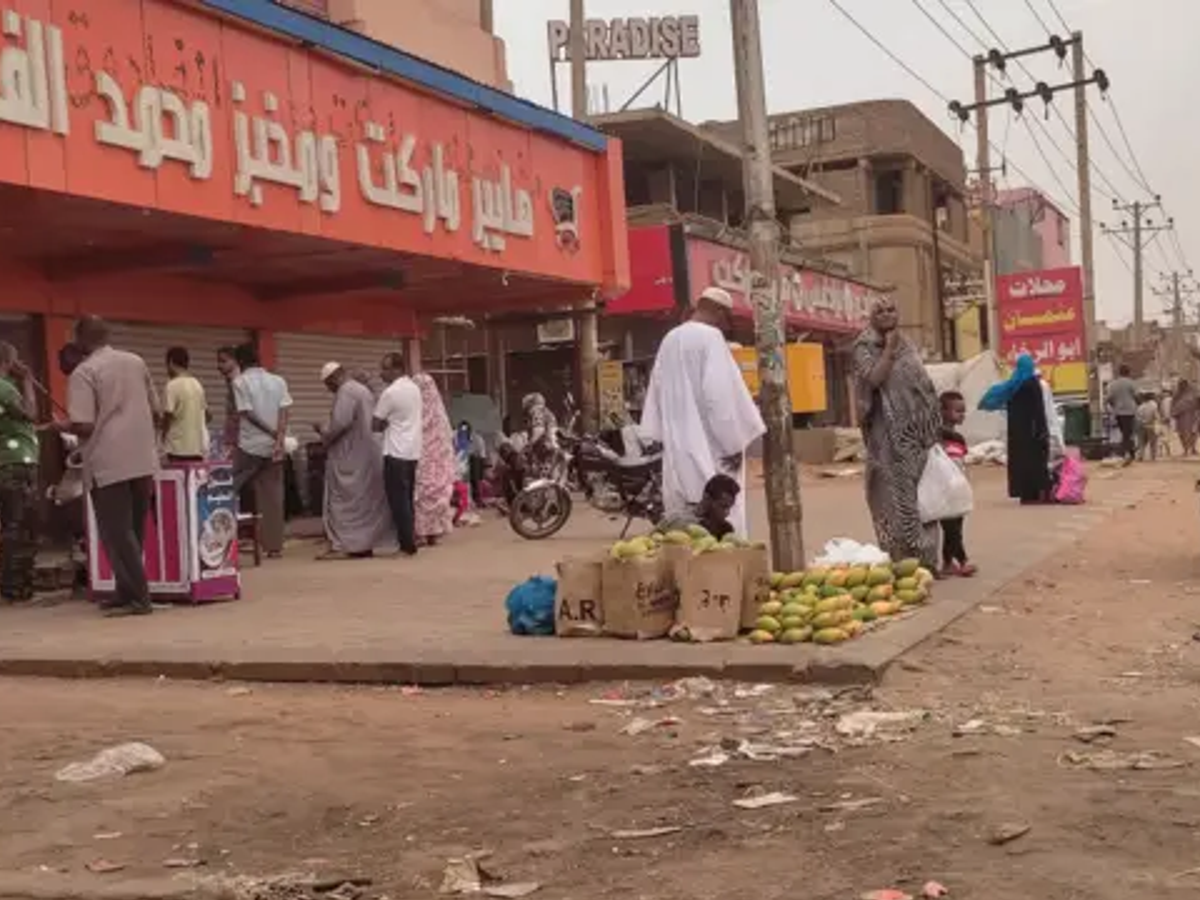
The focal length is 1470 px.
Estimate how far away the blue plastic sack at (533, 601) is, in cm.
765.6
